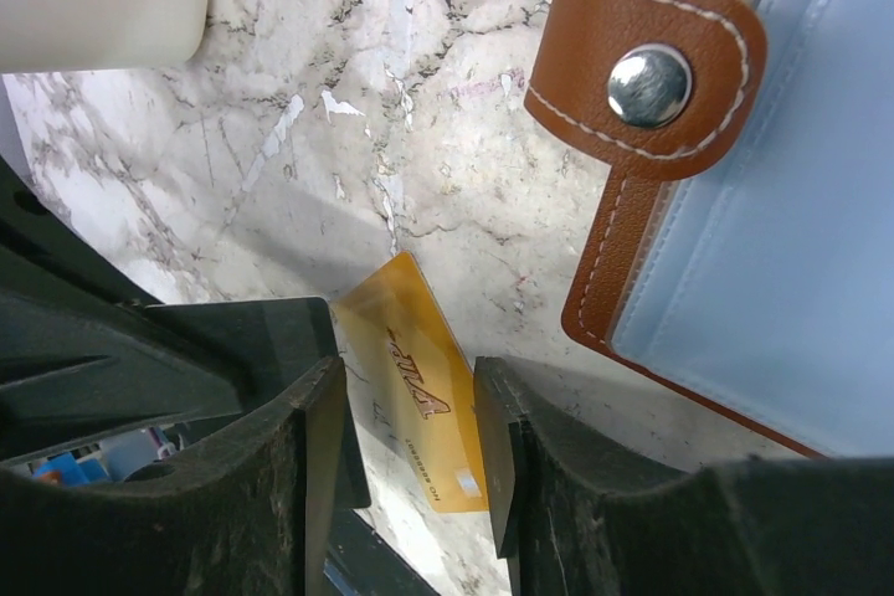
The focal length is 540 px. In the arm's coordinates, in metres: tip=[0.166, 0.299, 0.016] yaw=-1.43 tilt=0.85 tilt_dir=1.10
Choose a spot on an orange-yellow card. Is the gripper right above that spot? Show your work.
Orange-yellow card: at (389, 316)
Spot straight below the gripper: (455, 344)
Error right in the image ≈ -0.029 m
Error up in the image ≈ 0.000 m
Image right, in the arm's axes = (cos(yaw), sin(yaw)) = (cos(-1.43), sin(-1.43)) = (0.140, -0.990)
Image up, in the arm's axes = (-sin(yaw), cos(yaw)) = (0.990, 0.140)
Move = error right × image right + error up × image up = -0.029 × (0.140, -0.990) + 0.000 × (0.990, 0.140) = (-0.004, 0.029) m
New position = tip + move = (0.166, 0.299) + (-0.004, 0.029) = (0.162, 0.328) m
Length of the move = √((-0.004)² + 0.029²) = 0.029 m
Lined up (within 0.02 m)? 0.029 ≥ 0.02, so no
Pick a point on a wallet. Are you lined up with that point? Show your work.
Wallet: at (765, 291)
Spot straight below the gripper: (455, 344)
Error right in the image ≈ 0.079 m
Error up in the image ≈ 0.048 m
Image right, in the arm's axes = (cos(yaw), sin(yaw)) = (cos(-1.43), sin(-1.43)) = (0.140, -0.990)
Image up, in the arm's axes = (-sin(yaw), cos(yaw)) = (0.990, 0.140)
Move = error right × image right + error up × image up = 0.079 × (0.140, -0.990) + 0.048 × (0.990, 0.140) = (0.059, -0.071) m
New position = tip + move = (0.166, 0.299) + (0.059, -0.071) = (0.225, 0.228) m
Length of the move = √(0.059² + (-0.071)²) = 0.092 m
Lined up (within 0.02 m)? 0.092 ≥ 0.02, so no
